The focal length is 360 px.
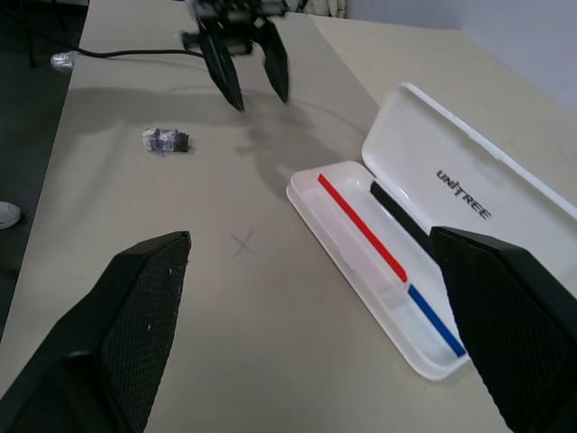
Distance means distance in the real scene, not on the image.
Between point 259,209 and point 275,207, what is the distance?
1.5 cm

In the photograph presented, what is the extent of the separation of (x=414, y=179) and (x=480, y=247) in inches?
8.71

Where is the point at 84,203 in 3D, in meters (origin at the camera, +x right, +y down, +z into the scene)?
(-0.152, -0.009, 0.268)

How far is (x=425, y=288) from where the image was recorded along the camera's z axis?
10.18 inches

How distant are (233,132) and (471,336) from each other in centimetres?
32.3

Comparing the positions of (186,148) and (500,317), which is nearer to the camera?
(500,317)

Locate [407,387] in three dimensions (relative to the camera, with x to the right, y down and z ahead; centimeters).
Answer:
(7.3, 10.3, 20.9)

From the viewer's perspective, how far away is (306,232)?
0.288 metres

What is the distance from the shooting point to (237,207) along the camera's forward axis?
0.964 ft

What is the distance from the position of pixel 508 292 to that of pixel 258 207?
0.240 m

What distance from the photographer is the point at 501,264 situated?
0.070 metres

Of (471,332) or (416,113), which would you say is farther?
(416,113)

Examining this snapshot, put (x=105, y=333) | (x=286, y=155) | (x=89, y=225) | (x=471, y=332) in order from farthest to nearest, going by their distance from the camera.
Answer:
1. (x=286, y=155)
2. (x=89, y=225)
3. (x=471, y=332)
4. (x=105, y=333)

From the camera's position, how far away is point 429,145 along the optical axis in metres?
0.272

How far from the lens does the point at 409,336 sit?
0.748 feet

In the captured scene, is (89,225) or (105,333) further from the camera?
(89,225)

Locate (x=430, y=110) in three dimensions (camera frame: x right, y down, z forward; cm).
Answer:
(11.0, -7.8, 26.3)

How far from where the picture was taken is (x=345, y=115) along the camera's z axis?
43.3 cm

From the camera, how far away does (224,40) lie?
292 millimetres

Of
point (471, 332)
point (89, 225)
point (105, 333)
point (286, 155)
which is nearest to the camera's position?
point (105, 333)

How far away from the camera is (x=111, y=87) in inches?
14.99

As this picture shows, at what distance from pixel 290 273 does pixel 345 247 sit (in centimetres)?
5.1

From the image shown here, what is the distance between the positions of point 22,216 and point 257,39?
112.7cm
